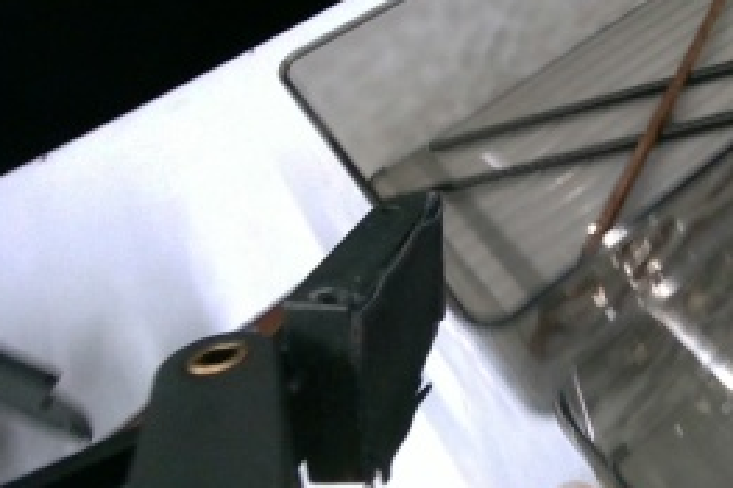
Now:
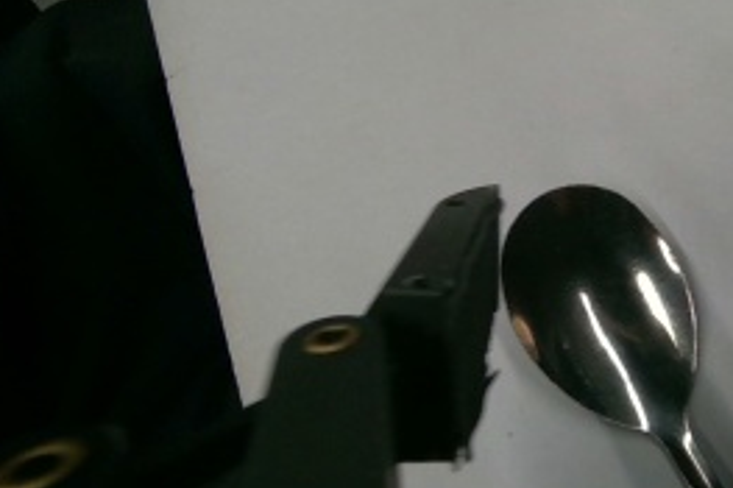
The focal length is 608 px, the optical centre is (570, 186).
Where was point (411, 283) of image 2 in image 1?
on the gripper
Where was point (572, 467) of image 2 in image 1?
out of view
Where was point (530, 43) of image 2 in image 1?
out of view
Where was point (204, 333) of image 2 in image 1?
out of view
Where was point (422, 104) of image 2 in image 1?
out of view
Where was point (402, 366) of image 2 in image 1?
on the gripper
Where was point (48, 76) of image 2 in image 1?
out of view
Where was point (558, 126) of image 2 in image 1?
out of view
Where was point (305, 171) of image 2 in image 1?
out of view
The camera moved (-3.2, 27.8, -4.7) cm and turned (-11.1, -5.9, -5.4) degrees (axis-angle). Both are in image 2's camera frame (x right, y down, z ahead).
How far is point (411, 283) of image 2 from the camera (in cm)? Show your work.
Same point in image 1: it moves with the camera, so can't triangulate
Estimated depth ~ 7.2 cm
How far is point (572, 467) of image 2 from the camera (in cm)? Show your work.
Same point in image 1: out of view, so can't triangulate
Estimated depth ~ 11.8 cm
